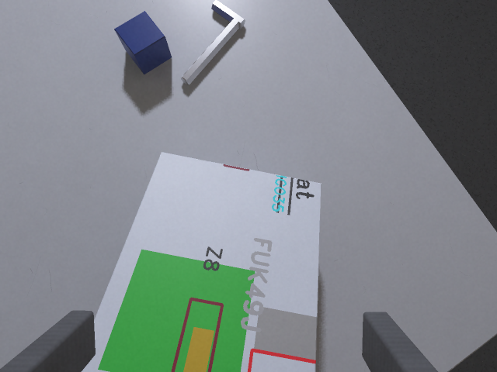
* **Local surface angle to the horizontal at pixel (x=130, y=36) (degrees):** 0
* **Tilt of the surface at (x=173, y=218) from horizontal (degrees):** 22
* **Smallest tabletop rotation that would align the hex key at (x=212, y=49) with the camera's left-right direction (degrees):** 53
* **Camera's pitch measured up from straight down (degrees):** 11
